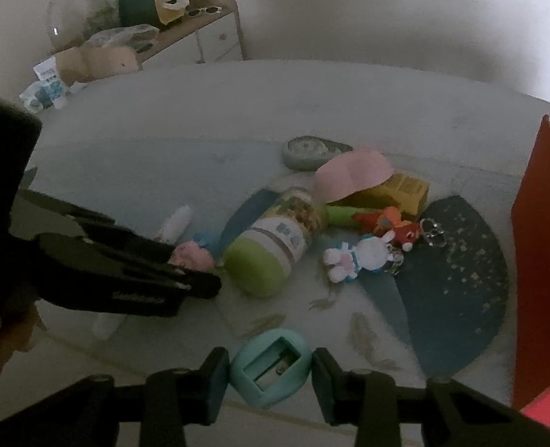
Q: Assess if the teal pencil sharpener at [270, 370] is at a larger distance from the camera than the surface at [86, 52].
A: no
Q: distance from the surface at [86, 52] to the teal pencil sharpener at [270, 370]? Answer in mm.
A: about 830 millimetres
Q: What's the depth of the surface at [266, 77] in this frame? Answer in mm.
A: about 548 millimetres
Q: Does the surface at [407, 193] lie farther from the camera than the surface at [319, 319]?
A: yes
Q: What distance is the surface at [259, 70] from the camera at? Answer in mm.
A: about 573 millimetres
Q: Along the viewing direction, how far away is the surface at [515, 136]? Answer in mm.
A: about 386 millimetres
